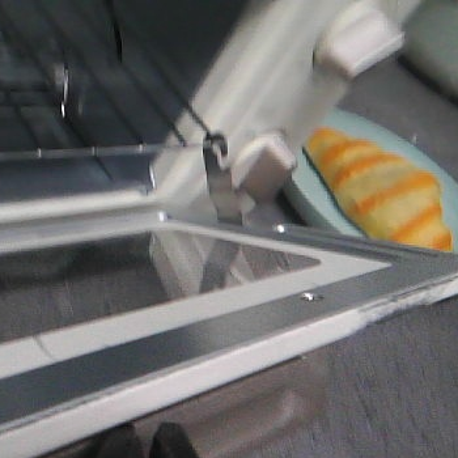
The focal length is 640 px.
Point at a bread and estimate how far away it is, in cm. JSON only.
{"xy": [380, 190], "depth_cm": 46.0}
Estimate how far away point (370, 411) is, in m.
0.353
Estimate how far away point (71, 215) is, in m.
0.310
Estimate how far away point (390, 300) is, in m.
0.155
